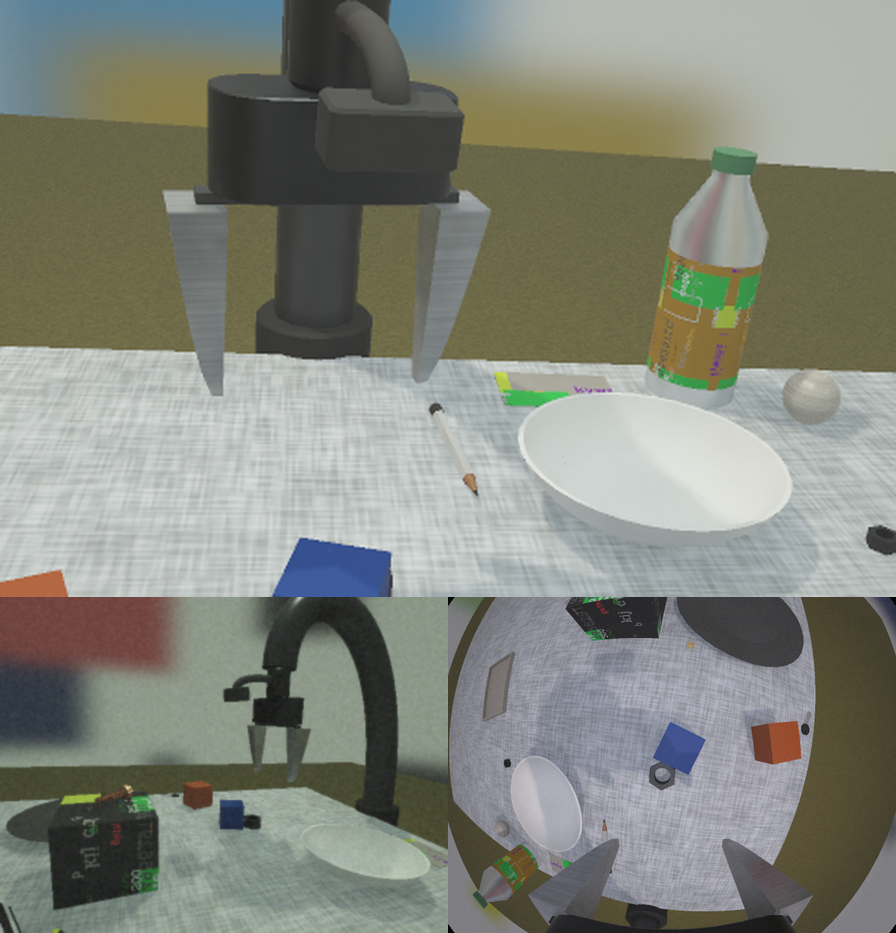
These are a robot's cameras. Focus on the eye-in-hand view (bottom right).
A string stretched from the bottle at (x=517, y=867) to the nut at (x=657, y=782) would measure 32.1 centimetres.
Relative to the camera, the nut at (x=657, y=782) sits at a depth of 21.6 centimetres.
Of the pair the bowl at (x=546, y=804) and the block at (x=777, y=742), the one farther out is the bowl.
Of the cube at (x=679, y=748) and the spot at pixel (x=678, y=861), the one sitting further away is the spot at pixel (x=678, y=861).
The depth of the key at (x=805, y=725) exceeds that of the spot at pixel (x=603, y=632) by 3.3 centimetres.
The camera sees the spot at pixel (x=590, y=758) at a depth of 22.6 centimetres.
